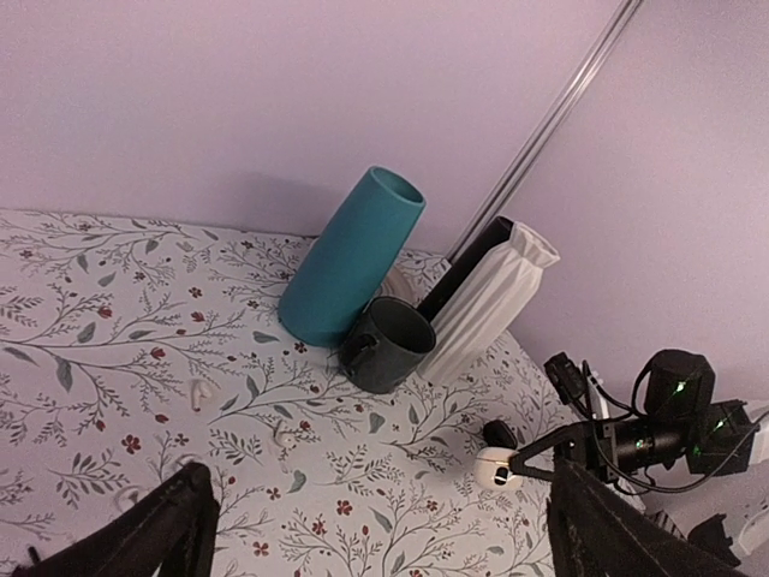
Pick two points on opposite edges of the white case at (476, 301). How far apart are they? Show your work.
Real size ≈ 7.7 cm
Opposite edges: (459, 288), (506, 326)
Size in the image = √((506 - 459)² + (326 - 288)²) = 60 px
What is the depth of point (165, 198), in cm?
50.0
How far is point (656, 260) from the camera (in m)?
0.645
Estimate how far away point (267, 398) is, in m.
0.397
